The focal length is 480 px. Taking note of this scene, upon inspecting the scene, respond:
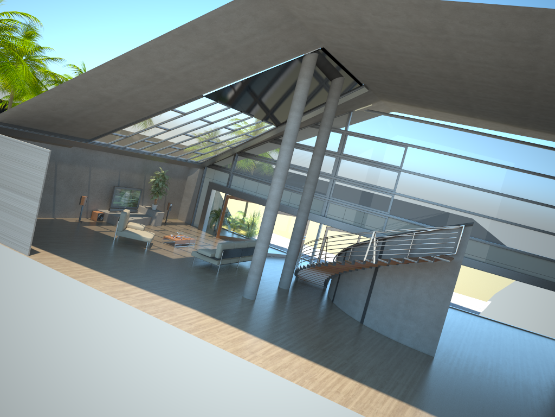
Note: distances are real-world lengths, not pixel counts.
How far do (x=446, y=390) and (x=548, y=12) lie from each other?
7630 millimetres

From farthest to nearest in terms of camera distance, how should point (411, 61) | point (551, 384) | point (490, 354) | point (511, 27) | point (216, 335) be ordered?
point (490, 354) → point (551, 384) → point (411, 61) → point (216, 335) → point (511, 27)

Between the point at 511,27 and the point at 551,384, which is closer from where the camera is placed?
the point at 511,27

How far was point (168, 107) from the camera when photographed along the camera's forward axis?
48.3 ft

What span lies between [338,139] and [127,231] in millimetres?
8734

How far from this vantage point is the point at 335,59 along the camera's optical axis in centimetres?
1359

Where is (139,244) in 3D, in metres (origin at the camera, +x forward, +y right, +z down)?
(16.48, -4.73, 1.24)

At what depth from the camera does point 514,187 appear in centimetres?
1691

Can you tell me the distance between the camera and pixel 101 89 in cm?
1255

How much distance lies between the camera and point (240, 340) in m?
10.3

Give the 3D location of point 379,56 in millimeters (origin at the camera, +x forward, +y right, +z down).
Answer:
(12283, 2611, -3871)

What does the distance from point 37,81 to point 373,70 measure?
17892 millimetres

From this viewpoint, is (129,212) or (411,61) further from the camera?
(129,212)

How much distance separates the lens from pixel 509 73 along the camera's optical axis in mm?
10895

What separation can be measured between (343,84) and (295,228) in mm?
4915

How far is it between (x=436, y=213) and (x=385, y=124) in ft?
12.6

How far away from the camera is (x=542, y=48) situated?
8.94 metres

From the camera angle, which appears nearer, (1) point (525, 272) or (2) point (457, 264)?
(2) point (457, 264)

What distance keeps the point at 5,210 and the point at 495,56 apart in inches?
489

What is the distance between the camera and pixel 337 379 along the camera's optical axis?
9561 millimetres

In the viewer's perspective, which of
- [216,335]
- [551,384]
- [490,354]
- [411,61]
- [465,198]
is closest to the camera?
[216,335]

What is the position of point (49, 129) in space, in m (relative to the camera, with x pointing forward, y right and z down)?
(14.56, -6.92, -2.39)

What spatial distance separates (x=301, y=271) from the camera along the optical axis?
1609 cm
